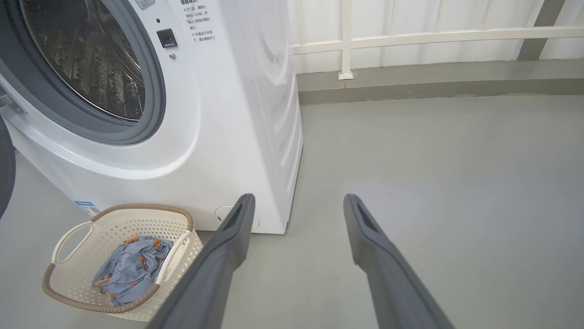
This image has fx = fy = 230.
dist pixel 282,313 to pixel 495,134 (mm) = 878
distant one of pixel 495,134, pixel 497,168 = pixel 495,134
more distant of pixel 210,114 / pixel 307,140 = pixel 307,140
